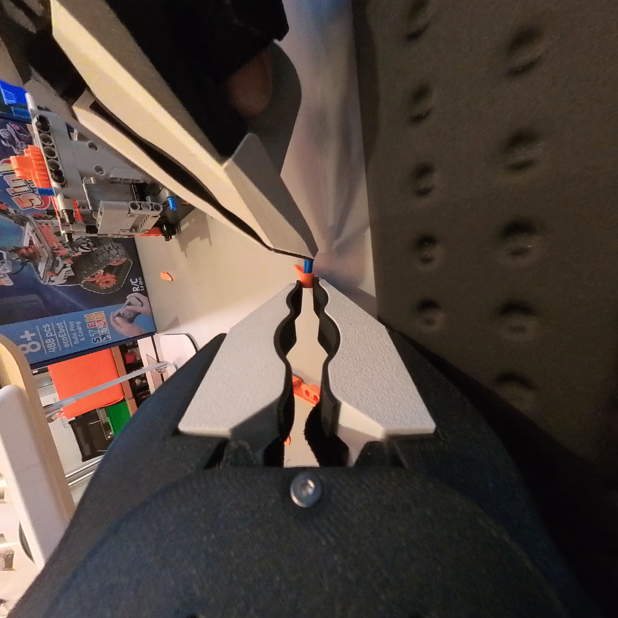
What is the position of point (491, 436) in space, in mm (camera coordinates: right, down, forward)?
(44, 30, 62)

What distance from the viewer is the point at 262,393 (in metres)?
0.072

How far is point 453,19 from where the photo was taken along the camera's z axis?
0.225 ft

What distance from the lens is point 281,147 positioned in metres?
0.100

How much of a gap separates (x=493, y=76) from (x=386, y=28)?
1.58 inches

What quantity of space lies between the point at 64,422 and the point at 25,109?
11.834 ft

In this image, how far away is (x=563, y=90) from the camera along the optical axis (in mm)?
58

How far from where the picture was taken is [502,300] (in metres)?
0.075

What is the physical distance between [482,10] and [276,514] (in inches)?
4.81

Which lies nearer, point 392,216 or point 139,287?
point 392,216

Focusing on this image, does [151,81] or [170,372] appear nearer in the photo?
[151,81]

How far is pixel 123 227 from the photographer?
235 mm

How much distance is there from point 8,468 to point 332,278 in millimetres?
339

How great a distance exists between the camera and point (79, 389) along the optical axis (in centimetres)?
139.9

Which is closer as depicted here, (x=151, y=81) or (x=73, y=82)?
(x=151, y=81)

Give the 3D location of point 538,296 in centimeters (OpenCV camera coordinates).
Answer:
(6.1, -0.3, 6.9)

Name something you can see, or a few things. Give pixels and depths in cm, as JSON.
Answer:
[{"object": "grey brick model", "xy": [97, 190], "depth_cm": 18.9}, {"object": "dark studded panel", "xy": [495, 200], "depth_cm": 7.1}, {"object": "printed box", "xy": [67, 287], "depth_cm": 37.1}, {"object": "blue pin", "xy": [307, 265], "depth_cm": 13.6}]

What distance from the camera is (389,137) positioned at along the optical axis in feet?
0.290
